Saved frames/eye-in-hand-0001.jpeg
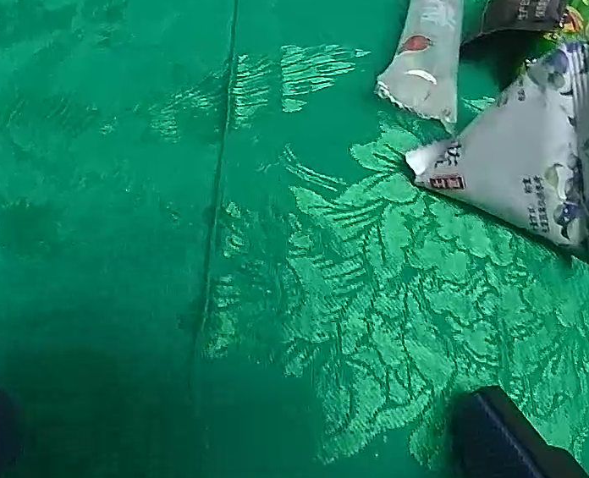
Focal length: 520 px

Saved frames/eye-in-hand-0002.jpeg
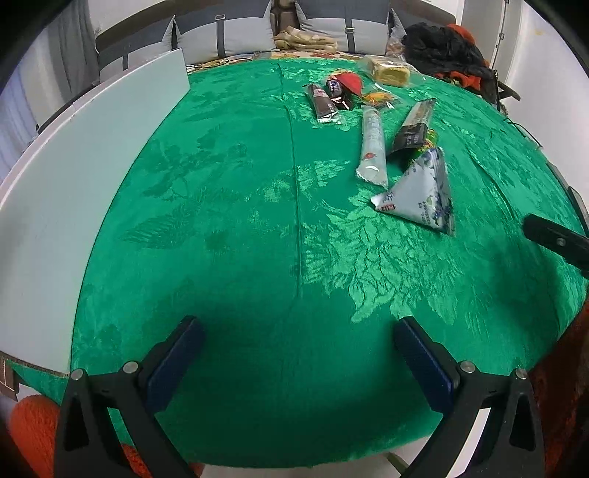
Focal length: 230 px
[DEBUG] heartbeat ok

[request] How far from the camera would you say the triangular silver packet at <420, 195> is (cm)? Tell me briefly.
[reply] Estimated at 13.0 centimetres.
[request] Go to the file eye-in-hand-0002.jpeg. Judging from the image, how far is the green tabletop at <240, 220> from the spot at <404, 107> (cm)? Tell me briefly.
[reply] 31.0 centimetres or so.
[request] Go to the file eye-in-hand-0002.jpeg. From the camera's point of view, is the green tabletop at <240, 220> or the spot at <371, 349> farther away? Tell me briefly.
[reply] It would be the green tabletop at <240, 220>.
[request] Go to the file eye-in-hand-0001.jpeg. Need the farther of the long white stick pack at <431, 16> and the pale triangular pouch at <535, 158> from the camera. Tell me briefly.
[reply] The long white stick pack is deeper.
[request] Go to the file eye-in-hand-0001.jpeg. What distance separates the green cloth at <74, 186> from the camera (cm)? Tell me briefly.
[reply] I'd say 13.7 centimetres.
